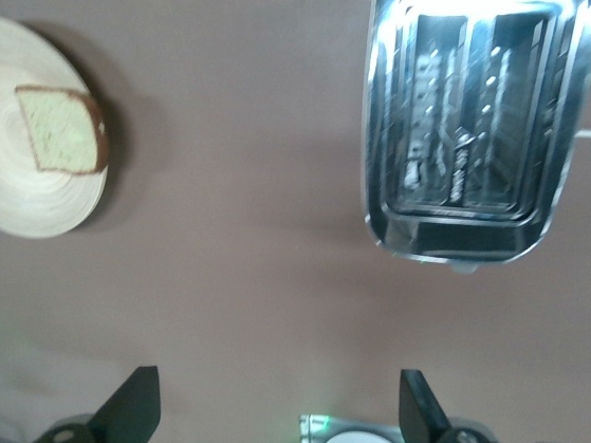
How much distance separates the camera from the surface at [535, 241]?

0.324 meters

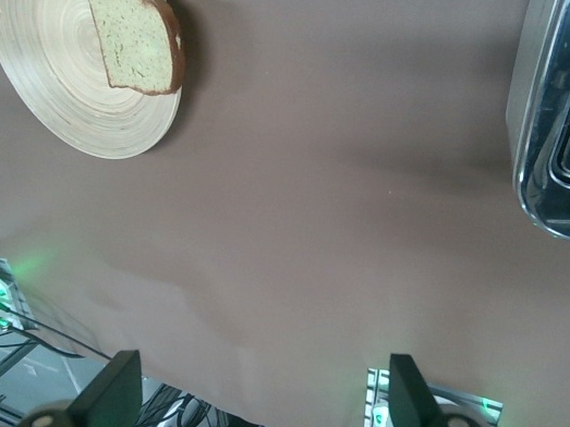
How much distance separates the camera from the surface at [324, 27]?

0.444 meters

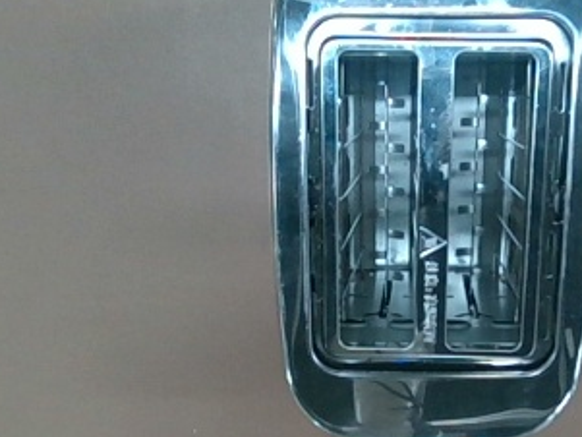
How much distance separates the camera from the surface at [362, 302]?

0.368 meters

